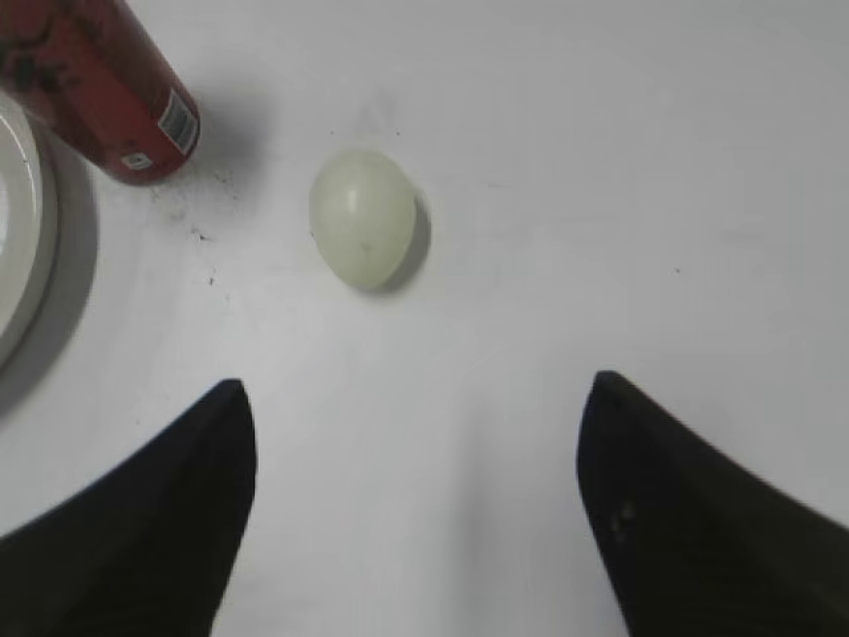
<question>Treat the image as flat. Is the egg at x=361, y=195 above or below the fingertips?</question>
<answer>above</answer>
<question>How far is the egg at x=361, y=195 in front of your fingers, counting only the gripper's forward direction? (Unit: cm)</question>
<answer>15.6cm</answer>
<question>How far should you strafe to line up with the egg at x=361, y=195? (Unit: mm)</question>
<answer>21mm to the left</answer>
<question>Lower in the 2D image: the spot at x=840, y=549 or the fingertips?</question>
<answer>the spot at x=840, y=549</answer>
